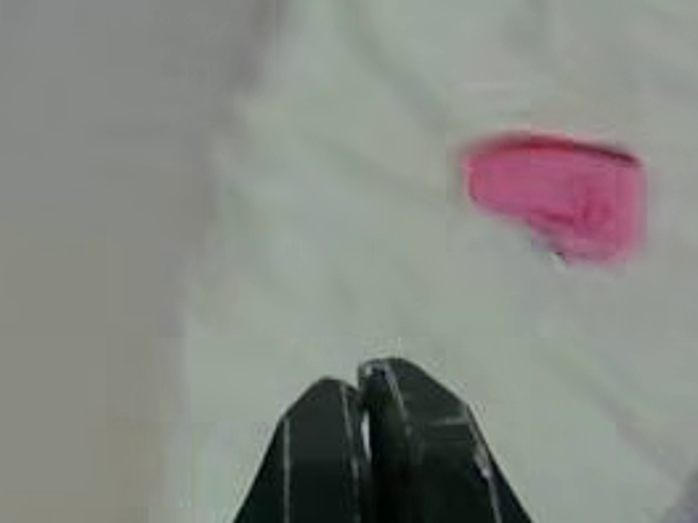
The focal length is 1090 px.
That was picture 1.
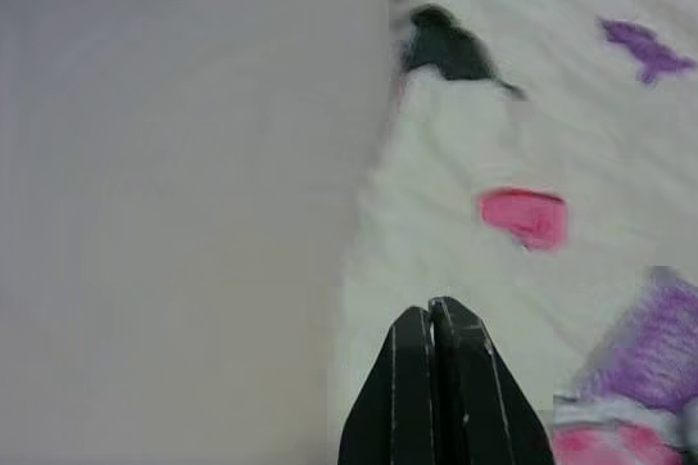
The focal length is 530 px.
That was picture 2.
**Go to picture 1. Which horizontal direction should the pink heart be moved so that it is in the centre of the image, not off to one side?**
left

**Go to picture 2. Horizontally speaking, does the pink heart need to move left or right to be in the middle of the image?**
left

